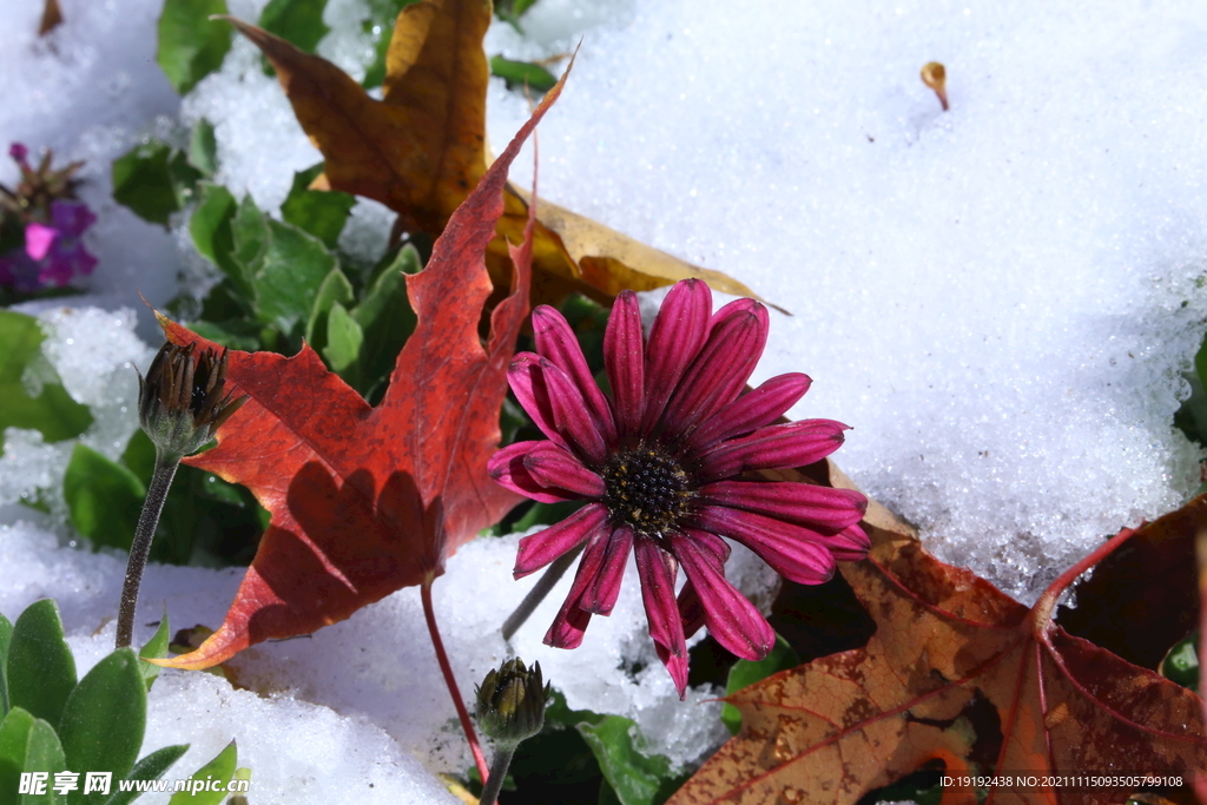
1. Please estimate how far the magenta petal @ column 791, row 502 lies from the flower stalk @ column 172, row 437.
81 millimetres
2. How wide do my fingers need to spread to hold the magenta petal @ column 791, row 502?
5 millimetres
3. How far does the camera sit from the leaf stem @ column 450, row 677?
213 millimetres
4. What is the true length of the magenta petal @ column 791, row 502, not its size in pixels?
22 millimetres
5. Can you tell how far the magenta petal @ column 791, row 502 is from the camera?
194 millimetres
